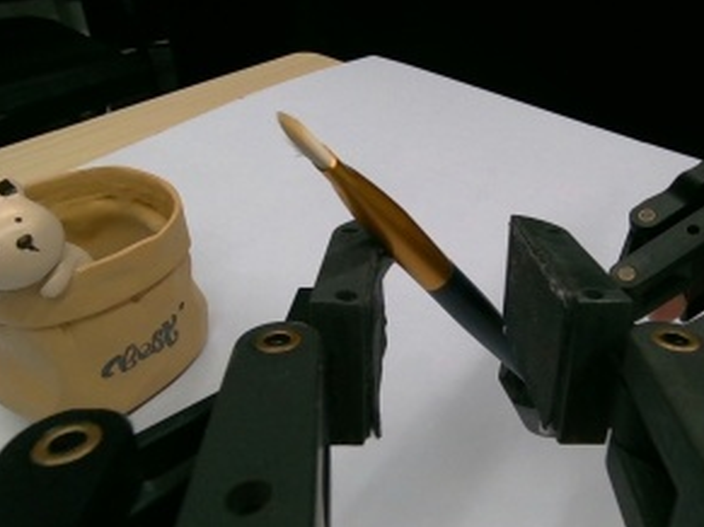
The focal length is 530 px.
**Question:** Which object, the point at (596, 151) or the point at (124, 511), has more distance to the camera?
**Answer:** point at (596, 151)

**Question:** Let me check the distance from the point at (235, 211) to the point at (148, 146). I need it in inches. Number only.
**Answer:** 4.2

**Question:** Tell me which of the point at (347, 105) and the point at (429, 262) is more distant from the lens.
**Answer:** point at (347, 105)

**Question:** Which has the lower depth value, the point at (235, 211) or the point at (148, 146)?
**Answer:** point at (235, 211)

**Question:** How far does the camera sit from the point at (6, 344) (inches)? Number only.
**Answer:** 7.6

